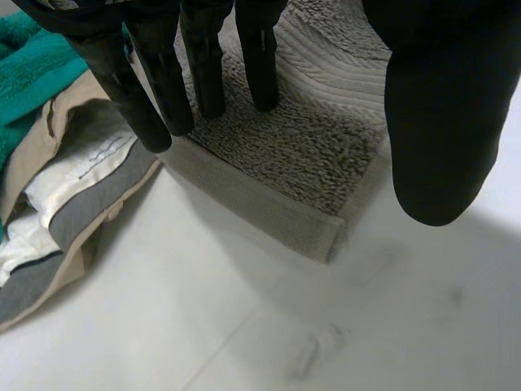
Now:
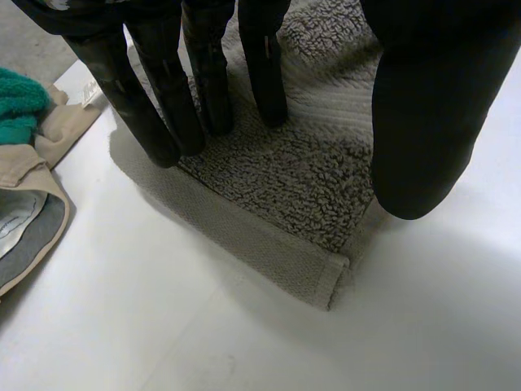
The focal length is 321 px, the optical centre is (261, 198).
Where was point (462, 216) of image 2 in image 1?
out of view
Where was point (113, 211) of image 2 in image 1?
hidden
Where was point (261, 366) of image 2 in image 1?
[422, 259]
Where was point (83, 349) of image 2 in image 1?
[212, 247]
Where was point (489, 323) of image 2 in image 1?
out of view
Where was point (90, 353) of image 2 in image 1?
[221, 249]
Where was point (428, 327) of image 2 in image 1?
out of view
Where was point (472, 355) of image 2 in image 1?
out of view
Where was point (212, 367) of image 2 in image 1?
[362, 260]
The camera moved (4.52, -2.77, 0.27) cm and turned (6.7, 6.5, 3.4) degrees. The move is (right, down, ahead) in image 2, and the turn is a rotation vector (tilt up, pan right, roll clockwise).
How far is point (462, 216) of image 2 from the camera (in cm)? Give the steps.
Match in image 1: out of view, so can't triangulate
Depth by eye ≈ 11.0 cm
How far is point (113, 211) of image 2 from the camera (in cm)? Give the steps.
Match in image 1: hidden, so can't triangulate
Depth by eye ≈ 20.5 cm
